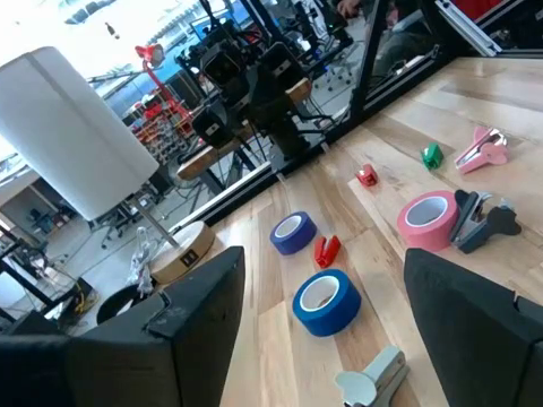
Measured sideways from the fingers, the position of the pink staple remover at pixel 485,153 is 18.8 cm right.
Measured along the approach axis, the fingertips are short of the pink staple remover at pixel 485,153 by 28.2 cm.
